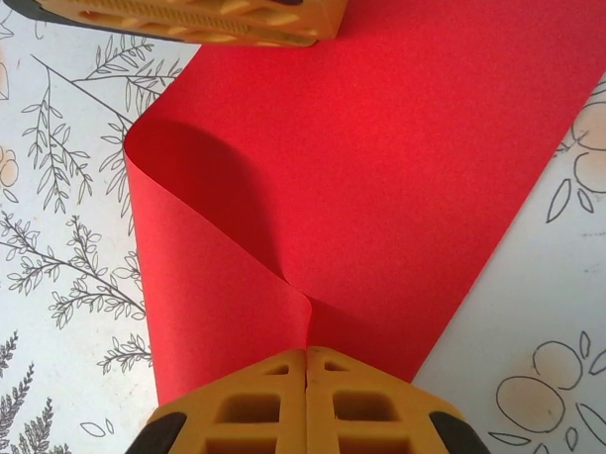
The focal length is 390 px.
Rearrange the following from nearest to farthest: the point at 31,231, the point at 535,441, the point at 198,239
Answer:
the point at 535,441 < the point at 198,239 < the point at 31,231

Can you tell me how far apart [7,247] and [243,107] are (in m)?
0.098

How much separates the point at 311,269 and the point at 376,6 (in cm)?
6.9

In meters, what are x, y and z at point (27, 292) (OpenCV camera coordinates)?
(-0.092, 0.022, 0.129)

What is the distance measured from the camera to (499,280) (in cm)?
8.6

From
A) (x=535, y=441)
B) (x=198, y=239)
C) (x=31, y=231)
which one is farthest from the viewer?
(x=31, y=231)

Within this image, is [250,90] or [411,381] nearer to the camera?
[411,381]

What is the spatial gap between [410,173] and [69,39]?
0.415 feet

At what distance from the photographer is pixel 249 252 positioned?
0.343ft

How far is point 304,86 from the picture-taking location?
10.4 cm

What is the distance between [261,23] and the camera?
81 mm

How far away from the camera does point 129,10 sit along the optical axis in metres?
0.076

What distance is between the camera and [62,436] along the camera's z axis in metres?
0.118

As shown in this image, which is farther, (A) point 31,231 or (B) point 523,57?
(A) point 31,231

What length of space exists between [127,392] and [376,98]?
0.107 metres

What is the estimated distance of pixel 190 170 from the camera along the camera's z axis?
0.369 ft

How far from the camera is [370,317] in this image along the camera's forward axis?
3.64 inches

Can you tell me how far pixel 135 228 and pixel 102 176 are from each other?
0.075ft

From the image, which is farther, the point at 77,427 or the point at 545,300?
the point at 77,427

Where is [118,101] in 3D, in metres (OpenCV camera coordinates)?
(-0.060, -0.041, 0.125)

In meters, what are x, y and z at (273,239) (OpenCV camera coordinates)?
(-0.008, 0.003, 0.103)

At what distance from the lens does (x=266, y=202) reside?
4.10 inches
